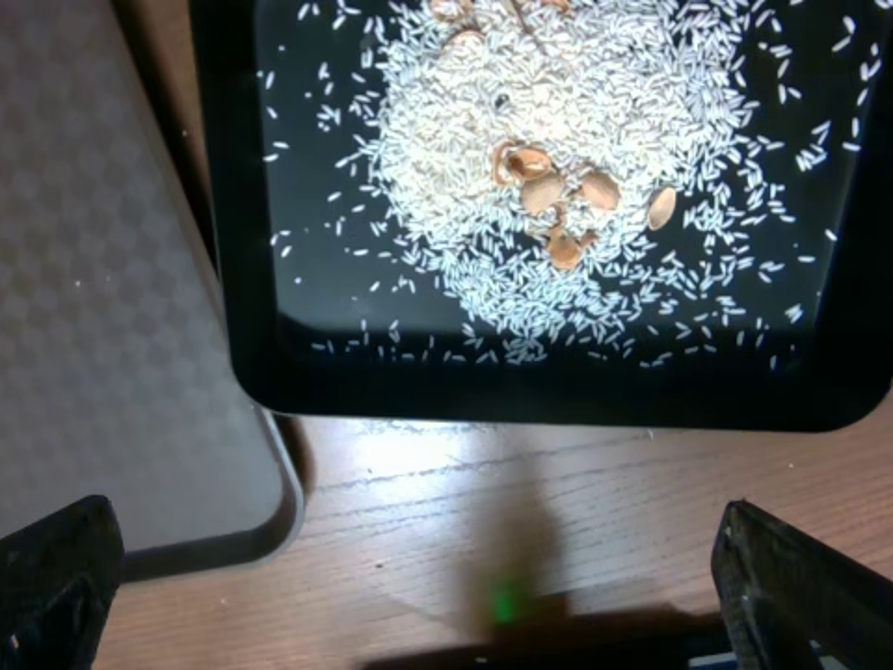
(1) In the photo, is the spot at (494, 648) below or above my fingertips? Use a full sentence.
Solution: In the photo, the spot at (494, 648) is below the fingertips.
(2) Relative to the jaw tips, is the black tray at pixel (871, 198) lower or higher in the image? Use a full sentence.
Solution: The black tray at pixel (871, 198) is higher in the image.
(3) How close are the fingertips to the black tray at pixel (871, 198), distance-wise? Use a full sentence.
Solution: Measured at the fingertips, my distance to the black tray at pixel (871, 198) is 0.256 m.
